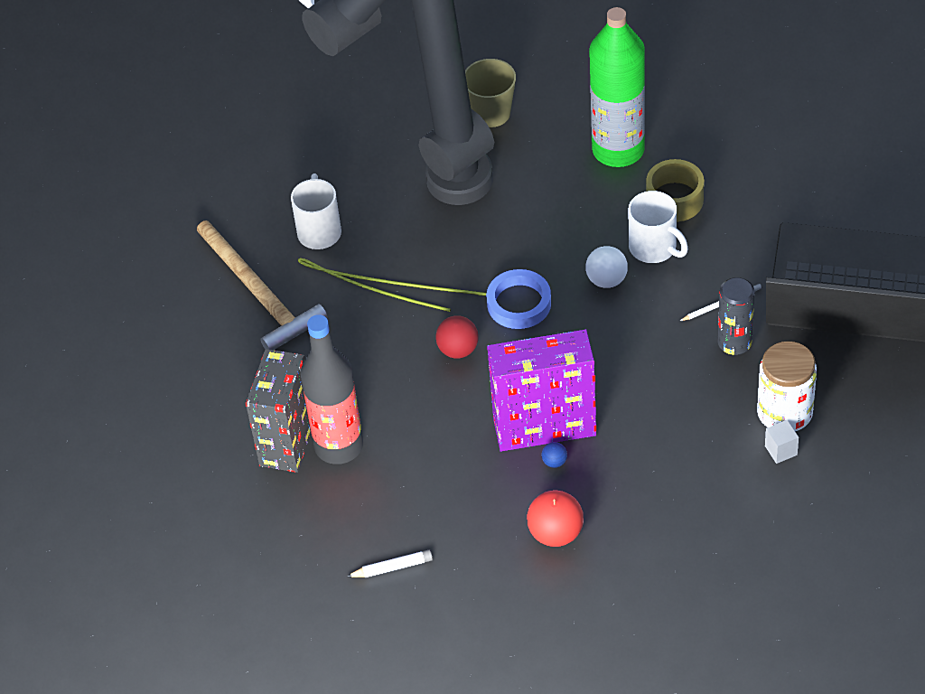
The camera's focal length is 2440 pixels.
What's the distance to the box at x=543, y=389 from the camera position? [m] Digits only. 3.61
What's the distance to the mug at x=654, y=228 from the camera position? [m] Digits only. 3.85
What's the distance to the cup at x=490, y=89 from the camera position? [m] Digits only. 4.14
